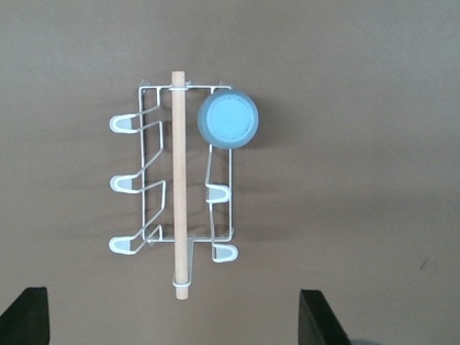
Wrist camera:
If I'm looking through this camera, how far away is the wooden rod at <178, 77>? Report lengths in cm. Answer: 44.2 centimetres.
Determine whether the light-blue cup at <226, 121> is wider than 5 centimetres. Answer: Yep.
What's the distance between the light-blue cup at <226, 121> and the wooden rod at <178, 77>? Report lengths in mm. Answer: 70 millimetres.
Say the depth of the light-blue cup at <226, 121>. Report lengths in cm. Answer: 46.2 centimetres.
